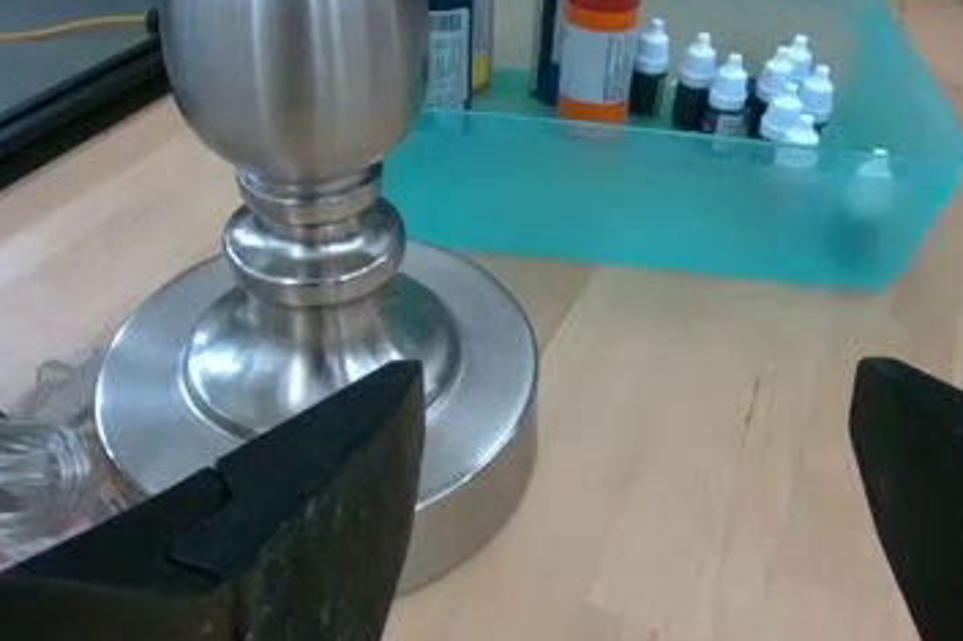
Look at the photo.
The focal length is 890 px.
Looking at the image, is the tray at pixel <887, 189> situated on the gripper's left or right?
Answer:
right
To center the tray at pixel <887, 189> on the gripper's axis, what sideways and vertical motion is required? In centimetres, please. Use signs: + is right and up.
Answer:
(10.7, -3.5)
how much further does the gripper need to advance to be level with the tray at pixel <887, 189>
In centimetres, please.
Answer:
21.7
